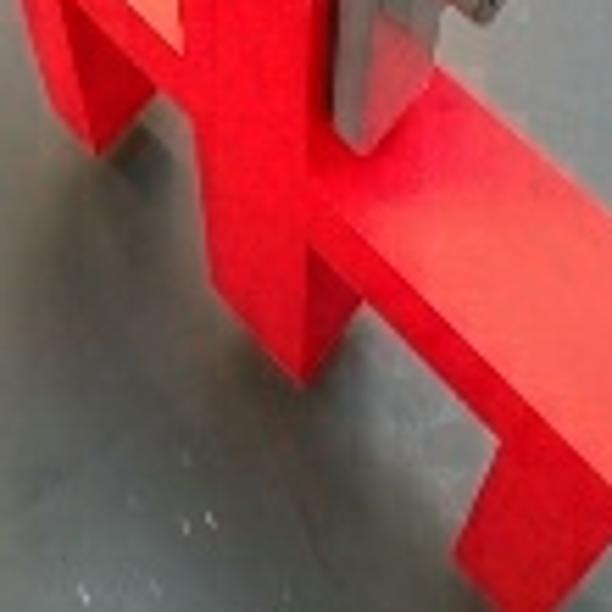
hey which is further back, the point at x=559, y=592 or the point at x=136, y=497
The point at x=136, y=497
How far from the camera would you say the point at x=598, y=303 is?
Around 14.6 centimeters
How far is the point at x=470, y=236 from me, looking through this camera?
Around 15.0 centimeters
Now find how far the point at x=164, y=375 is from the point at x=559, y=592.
Around 10.1 centimeters
